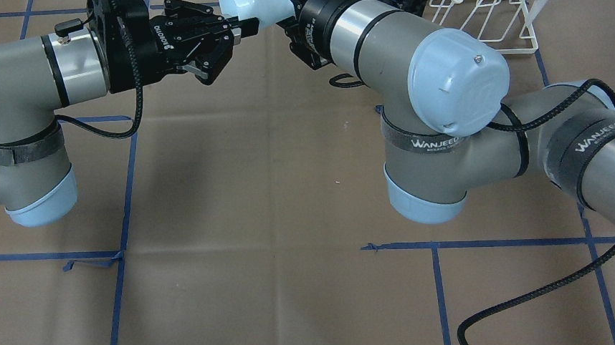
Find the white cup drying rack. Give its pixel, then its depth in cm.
(524, 14), 92.5 cm
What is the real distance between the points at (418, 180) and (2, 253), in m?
0.68
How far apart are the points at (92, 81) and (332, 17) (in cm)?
24.5
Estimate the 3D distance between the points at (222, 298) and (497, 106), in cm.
52.5
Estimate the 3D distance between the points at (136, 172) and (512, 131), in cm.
60.2
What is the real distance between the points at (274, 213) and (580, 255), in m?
0.47
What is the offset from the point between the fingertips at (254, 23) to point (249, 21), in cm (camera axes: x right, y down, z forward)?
-0.6, 0.1, -1.5
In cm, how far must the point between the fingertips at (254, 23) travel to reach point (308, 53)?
7.4
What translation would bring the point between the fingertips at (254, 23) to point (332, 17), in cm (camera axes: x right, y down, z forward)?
7.8, 1.5, -10.5
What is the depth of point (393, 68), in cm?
40.8
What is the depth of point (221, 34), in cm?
56.1
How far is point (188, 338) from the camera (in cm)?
74.2
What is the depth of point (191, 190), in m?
0.83
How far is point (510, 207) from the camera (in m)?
0.80
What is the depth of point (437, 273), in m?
0.76
